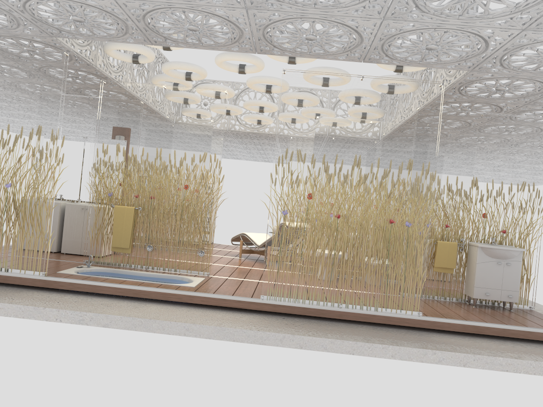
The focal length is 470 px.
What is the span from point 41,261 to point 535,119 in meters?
6.54

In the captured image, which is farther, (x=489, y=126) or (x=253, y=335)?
(x=489, y=126)

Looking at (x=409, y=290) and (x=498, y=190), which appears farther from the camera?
(x=498, y=190)

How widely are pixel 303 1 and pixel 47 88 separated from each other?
10.5 ft

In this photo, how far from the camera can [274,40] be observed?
16.2 feet

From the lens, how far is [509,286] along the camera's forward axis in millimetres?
6057

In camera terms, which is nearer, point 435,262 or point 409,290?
point 409,290

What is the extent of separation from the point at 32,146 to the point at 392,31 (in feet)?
13.5

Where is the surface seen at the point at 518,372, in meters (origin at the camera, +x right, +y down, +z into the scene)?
(2.35, 1.60, 4.47)

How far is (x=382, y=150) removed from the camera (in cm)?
522

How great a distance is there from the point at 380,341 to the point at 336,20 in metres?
3.09

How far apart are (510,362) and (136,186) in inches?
197

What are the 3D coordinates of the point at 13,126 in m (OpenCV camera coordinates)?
(-2.97, -0.88, 5.41)

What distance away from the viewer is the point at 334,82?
5.25m

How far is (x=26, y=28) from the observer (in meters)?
5.33

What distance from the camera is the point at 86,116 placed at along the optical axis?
7.93m

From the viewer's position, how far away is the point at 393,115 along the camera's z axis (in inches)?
205

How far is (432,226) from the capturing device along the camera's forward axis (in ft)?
21.0

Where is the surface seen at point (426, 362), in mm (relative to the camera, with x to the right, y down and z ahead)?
(1487, 1522, 4507)

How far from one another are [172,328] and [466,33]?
3920mm

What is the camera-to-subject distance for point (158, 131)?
21.7 feet

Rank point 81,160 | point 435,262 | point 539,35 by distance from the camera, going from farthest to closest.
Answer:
point 81,160 → point 435,262 → point 539,35

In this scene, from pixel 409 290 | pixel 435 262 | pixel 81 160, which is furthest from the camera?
pixel 81 160
